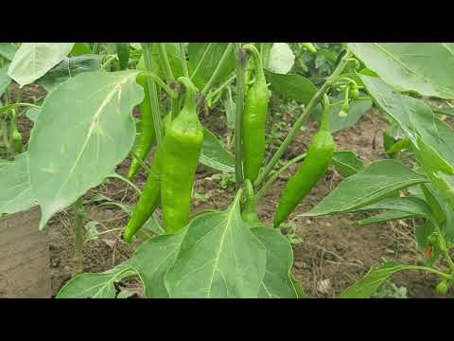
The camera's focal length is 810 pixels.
<question>how far away is the plant stem located at (238, 115) from the camera in this shot
Give it in inches. Answer in a sentence.</question>
<answer>Looking through the camera, the plant stem located at (238, 115) is about 28.8 inches away.</answer>
<question>Does the large green leaf located at (81, 135) fit in 6 inches of space side to side?</question>
<answer>Yes</answer>
<question>Determine the physical width of the green chili pepper located at (180, 160). Give it in inches. Answer in a sentence.</question>
<answer>From the image, the width of the green chili pepper located at (180, 160) is estimated at 1.1 inches.</answer>
<question>Compute the real length of the large green leaf located at (81, 135). Give it in inches. Answer in a sentence.</question>
<answer>Taking its longest dimension, the large green leaf located at (81, 135) measures about 5.0 inches.</answer>
<question>Camera-to-large green leaf located at (81, 135) range (inches)? Answer in a sentence.</question>
<answer>The z-distance from the camera to the large green leaf located at (81, 135) is 23.0 inches.</answer>
<question>What's the end-to-end length of the green chili pepper located at (180, 160) (inches)? Answer in a sentence.</question>
<answer>Judging from the image, the green chili pepper located at (180, 160) is about 5.0 inches long.</answer>
<question>Estimate the camera's range to the green chili pepper located at (180, 160). Give it in inches. Answer in a sentence.</question>
<answer>In this image, the depth of the green chili pepper located at (180, 160) is roughly 26.7 inches.</answer>
